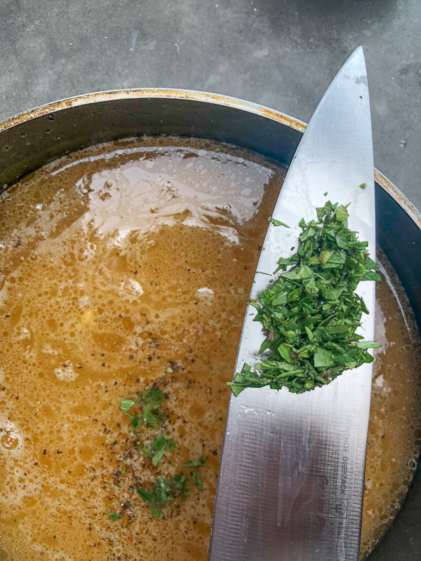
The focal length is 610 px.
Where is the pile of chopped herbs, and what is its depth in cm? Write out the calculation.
Pixel: (313, 309)
Endpoints: (285, 386), (347, 205)
Span in pixels = √((347 − 285)² + (386 − 205)²) = 191 px
True span ≈ 6.2 cm
Depth = focal length × true span ÷ span in pixels = 610 × 6.2 ÷ 191 = 19.8 cm
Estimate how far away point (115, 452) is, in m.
0.245
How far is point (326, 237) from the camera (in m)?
0.202
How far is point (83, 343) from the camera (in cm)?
24.8
